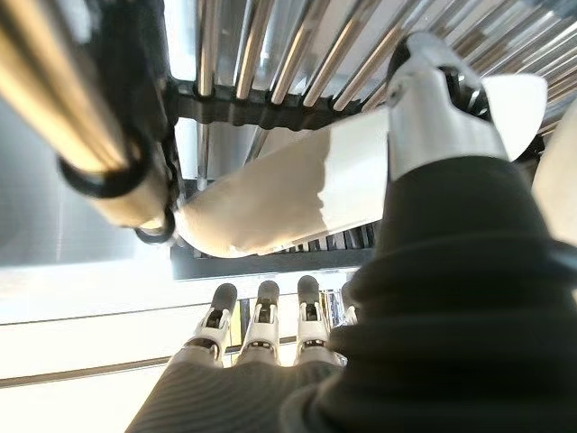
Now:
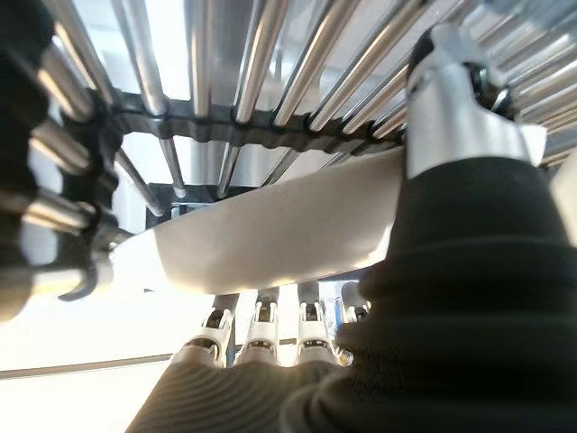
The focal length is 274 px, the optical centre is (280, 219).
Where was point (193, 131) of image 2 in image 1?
[197, 111]
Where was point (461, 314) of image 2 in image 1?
on the gripper
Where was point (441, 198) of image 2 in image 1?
on the gripper
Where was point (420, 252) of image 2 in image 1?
on the gripper
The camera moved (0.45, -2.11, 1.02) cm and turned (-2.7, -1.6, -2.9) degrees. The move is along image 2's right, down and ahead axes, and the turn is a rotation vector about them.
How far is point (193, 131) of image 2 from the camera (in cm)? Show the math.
In image 1: (197, 111)
Lens distortion: small
Without the rotation = (197, 111) rotated by (2.7, 1.6, 2.9) degrees = (210, 93)
Parallax in y = 93 − 131 = -38 px
Pixels from centre = 93 − 219 = -126 px
Depth = (focal length × move down − pixels from centre × move ahead) ÷ parallax = (274 × (-2.11) − (-126) × 1.02) ÷ (-38) = (-578.14 − (-128.52)) ÷ (-38) = -449.62 ÷ (-38) = 11.8 cm
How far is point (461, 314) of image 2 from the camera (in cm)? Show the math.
In image 1: it moves with the camera, so can't triangulate
Depth by eye ≈ 4.3 cm
